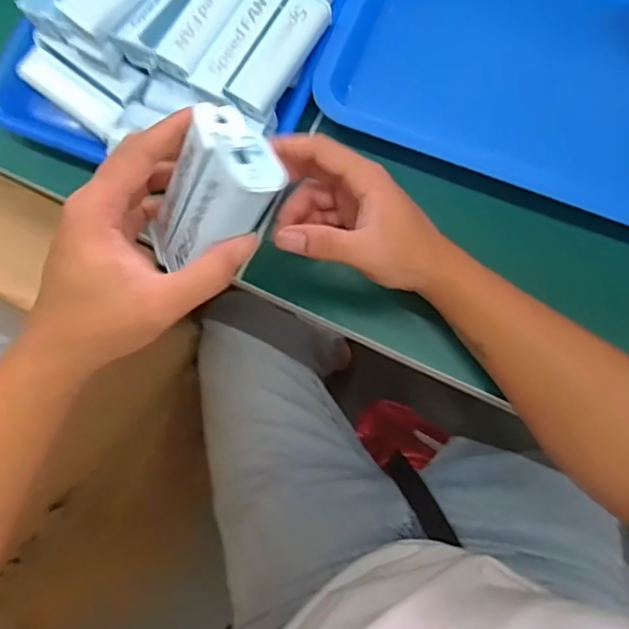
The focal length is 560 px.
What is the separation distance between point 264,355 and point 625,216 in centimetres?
39.0

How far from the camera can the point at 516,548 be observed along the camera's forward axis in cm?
52.2

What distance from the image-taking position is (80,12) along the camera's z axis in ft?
1.317

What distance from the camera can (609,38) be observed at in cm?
50.4

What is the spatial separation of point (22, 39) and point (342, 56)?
0.263m

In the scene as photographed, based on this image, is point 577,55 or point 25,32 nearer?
point 25,32

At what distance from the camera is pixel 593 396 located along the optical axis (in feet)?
1.143

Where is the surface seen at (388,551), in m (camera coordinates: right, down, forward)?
(0.065, 0.203, 0.500)

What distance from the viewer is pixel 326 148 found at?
1.144ft

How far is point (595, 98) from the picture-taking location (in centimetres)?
52.5

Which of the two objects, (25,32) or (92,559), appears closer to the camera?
(25,32)

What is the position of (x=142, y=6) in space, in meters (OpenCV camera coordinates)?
(-0.129, -0.233, 0.413)

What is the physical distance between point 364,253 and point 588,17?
395 millimetres

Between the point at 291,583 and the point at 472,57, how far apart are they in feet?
1.986

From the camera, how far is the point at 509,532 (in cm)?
53.1

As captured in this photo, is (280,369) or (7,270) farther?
(280,369)

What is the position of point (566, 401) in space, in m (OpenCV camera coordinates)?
(0.162, 0.055, 0.354)

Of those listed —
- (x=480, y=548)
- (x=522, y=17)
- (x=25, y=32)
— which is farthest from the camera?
(x=522, y=17)

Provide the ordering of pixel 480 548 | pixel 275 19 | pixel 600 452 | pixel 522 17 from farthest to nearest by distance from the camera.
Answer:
pixel 522 17
pixel 480 548
pixel 275 19
pixel 600 452

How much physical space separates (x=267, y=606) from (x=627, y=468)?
354 millimetres

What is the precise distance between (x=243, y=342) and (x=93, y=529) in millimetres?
324

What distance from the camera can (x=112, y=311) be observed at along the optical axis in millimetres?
281

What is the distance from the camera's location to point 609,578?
50.8 cm
